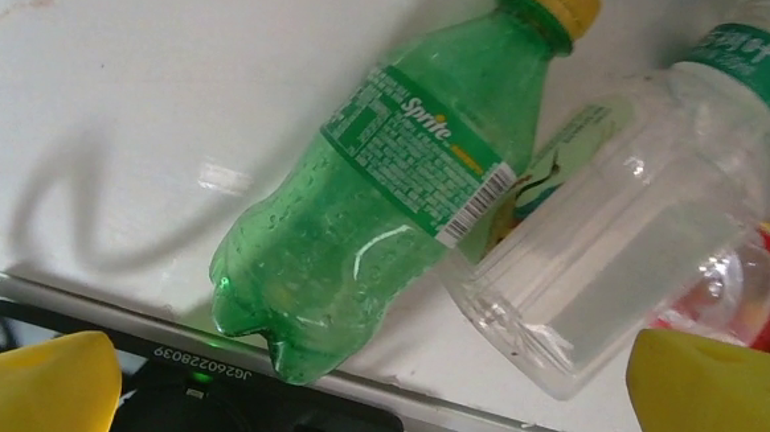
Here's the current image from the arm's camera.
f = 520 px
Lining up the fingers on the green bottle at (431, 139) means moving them 1.8 centimeters to the right and 1.4 centimeters up.
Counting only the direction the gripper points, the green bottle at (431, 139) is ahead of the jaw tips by 6.9 centimeters.
